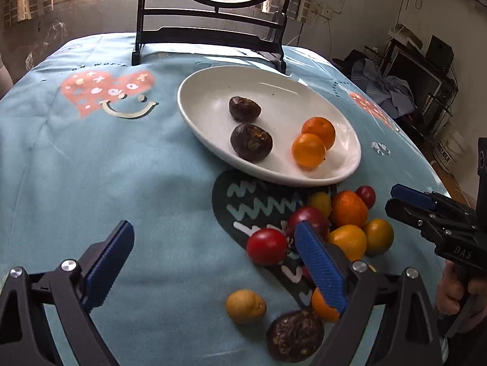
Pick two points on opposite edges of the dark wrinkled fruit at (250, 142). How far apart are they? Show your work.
True span ≈ 4.3 cm
Opposite edges: (231, 133), (269, 152)
Span in pixels = √((269 - 231)² + (152 - 133)²) = 42 px
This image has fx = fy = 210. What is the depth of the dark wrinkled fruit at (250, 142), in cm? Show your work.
Depth = focal length · true span / span in pixels = 210 · 4.3 / 42 = 21.5 cm
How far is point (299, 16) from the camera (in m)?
0.822
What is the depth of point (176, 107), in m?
0.280
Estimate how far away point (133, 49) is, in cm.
42.2
